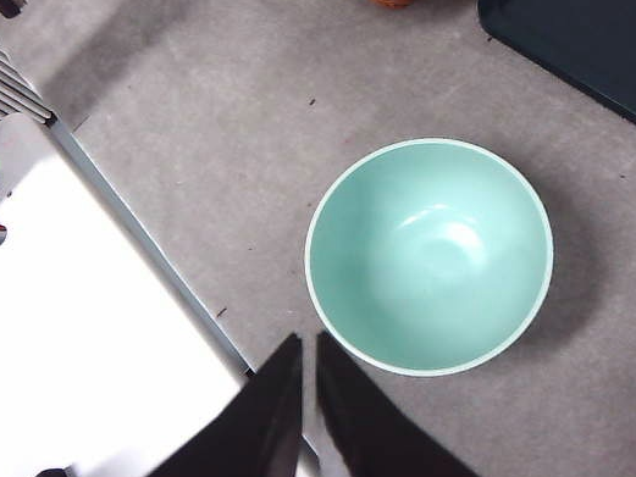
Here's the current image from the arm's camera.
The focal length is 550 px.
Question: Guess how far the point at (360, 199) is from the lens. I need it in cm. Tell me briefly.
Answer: It's 31.7 centimetres away.

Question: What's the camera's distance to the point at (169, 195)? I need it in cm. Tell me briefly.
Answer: About 40.4 centimetres from the camera.

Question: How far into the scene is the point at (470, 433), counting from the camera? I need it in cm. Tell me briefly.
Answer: 29.2 centimetres, roughly.

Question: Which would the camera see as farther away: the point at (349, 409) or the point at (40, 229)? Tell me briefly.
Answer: Farther: the point at (40, 229)

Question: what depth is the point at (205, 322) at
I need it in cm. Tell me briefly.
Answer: 36.6 centimetres.

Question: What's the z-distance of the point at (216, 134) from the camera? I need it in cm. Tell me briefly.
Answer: 40.5 centimetres from the camera.

